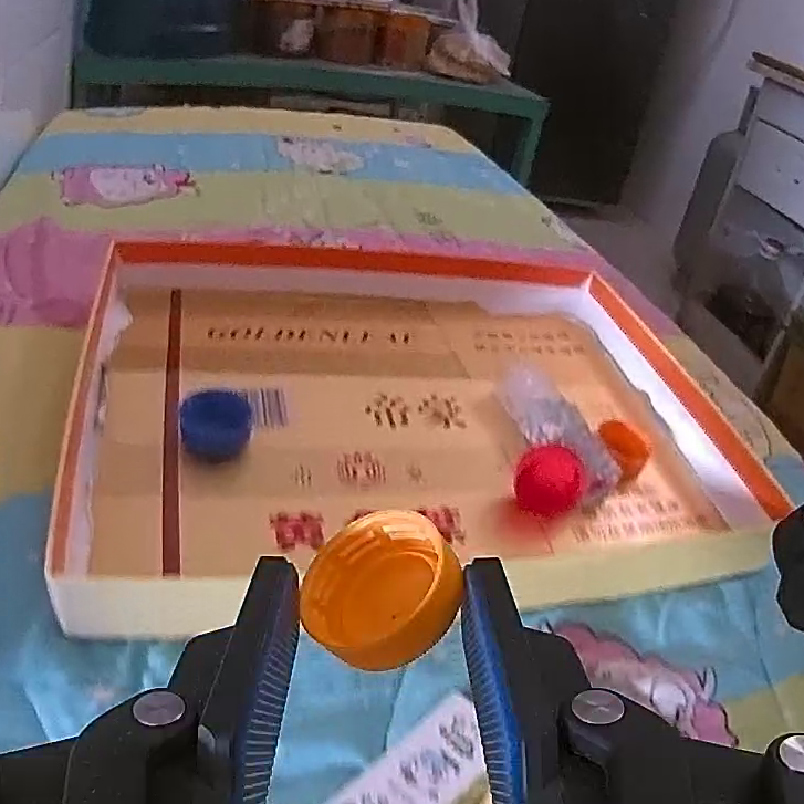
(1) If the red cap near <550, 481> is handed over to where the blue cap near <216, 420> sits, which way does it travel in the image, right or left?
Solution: left
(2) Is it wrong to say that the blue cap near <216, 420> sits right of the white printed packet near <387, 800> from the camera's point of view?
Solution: yes
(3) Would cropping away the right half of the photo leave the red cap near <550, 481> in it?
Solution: no
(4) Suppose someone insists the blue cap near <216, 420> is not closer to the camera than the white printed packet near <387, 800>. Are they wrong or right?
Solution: right
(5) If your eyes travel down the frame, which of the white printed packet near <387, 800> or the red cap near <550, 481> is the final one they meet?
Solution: the white printed packet
